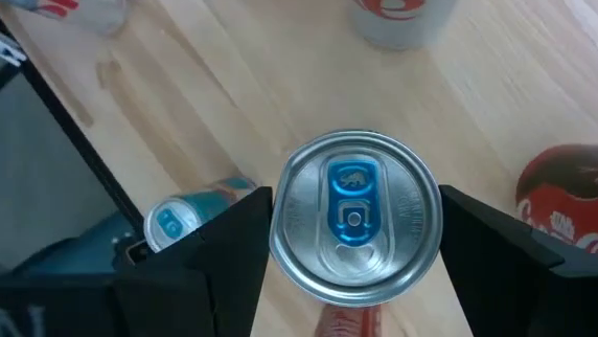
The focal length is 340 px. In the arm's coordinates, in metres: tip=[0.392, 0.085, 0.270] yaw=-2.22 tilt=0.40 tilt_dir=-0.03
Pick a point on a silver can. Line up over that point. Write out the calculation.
Silver can: pixel (353, 234)
Spot straight below the gripper: (364, 205)
Offset right in the image: about -0.001 m
Offset up in the image: about -0.007 m
Image right, in the arm's axes = (cos(yaw), sin(yaw)) = (cos(-2.22), sin(-2.22)) = (-0.605, -0.797)
Image up, in the arm's axes = (-sin(yaw), cos(yaw)) = (0.797, -0.605)
Move = offset right * image right + offset up * image up = -0.001 * (-0.605, -0.797) + (-0.007) * (0.797, -0.605) = (-0.005, 0.005) m
Goal = tip + move = (0.392, 0.085) + (-0.005, 0.005) = (0.387, 0.090) m
Distance to move = sqrt((-0.005)^2 + 0.005^2) = 0.007 m
Lined up before the move (within 0.02 m)? 0.007 < 0.02, so yes
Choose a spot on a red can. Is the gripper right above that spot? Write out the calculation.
Red can: pixel (592, 206)
Spot straight below the gripper: (364, 205)
Offset right in the image: about 0.086 m
Offset up in the image: about -0.006 m
Image right, in the arm's axes = (cos(yaw), sin(yaw)) = (cos(-2.22), sin(-2.22)) = (-0.605, -0.797)
Image up, in the arm's axes = (-sin(yaw), cos(yaw)) = (0.797, -0.605)
Move = offset right * image right + offset up * image up = 0.086 * (-0.605, -0.797) + (-0.006) * (0.797, -0.605) = (-0.057, -0.065) m
Goal = tip + move = (0.392, 0.085) + (-0.057, -0.065) = (0.335, 0.020) m
Distance to move = sqrt((-0.057)^2 + (-0.065)^2) = 0.086 m
Lined up (within 0.02 m)? 0.086 >= 0.02, so no
